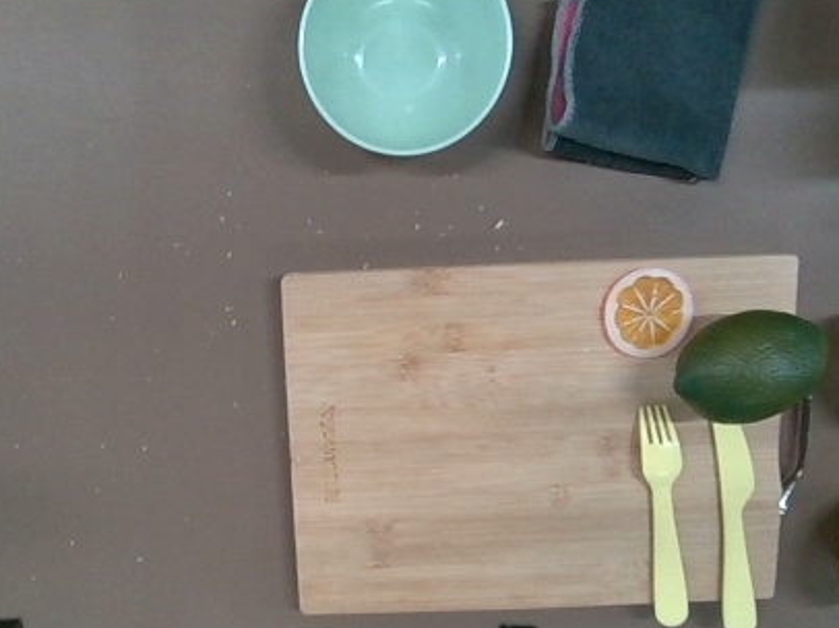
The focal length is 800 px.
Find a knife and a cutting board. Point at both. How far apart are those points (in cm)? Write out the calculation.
Knife: pixel (732, 447), depth ≈ 51.9 cm
Cutting board: pixel (465, 401), depth ≈ 52.3 cm
Difference in the image plane ≈ 17.7 cm
Depth difference = 52.3 - 51.9 = 0.4 cm
Total distance = sqrt(difference in the image plane^2 + depth difference^2) = sqrt(17.7^2 + 0.4^2) = 17.7 cm
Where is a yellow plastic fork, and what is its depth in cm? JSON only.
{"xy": [662, 457], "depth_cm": 51.4}
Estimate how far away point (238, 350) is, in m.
0.54
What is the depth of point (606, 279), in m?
0.50
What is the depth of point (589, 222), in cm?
51.1
